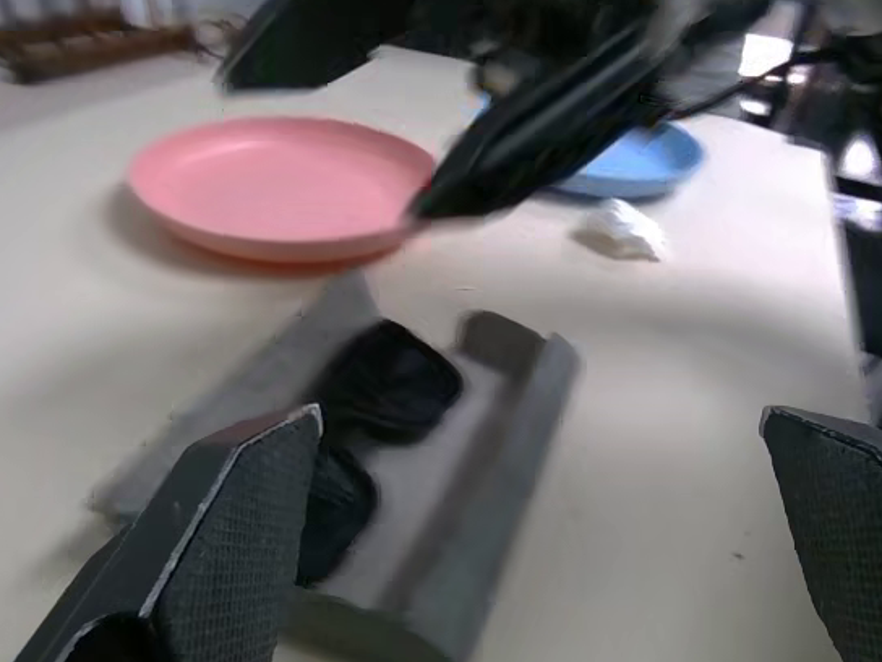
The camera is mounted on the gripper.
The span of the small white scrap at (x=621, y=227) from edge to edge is 3.5 cm.
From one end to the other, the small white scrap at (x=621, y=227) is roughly 5.9 cm.
